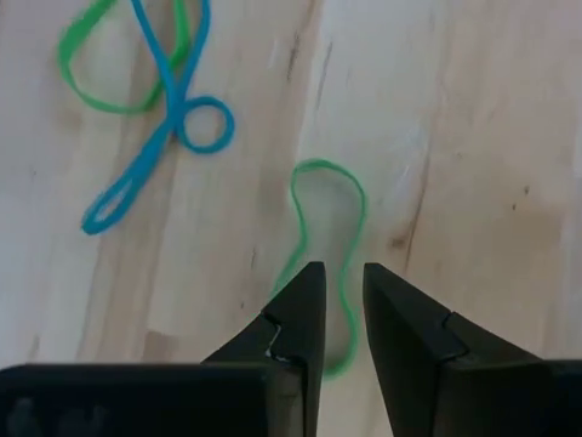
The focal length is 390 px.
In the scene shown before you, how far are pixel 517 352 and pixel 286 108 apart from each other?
108 millimetres

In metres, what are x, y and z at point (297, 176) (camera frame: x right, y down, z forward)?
(0.003, -0.015, 0.139)

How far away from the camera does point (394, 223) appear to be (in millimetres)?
130

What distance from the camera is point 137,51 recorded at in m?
0.156

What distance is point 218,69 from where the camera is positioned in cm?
14.8

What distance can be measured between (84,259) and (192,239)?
0.148 ft

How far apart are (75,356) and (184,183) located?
0.256ft

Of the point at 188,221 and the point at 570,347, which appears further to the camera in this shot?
the point at 188,221

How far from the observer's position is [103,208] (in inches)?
6.10

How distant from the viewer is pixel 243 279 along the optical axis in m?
0.141

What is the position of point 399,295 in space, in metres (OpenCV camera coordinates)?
(0.023, 0.016, 0.082)

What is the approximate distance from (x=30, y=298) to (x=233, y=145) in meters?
0.101

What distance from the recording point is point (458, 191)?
12.6cm

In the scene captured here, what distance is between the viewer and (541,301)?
119 millimetres

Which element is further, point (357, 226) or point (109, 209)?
point (109, 209)

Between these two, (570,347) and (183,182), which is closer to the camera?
(570,347)

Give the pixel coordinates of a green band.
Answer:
(331, 248)

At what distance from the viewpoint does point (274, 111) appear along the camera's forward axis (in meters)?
0.142
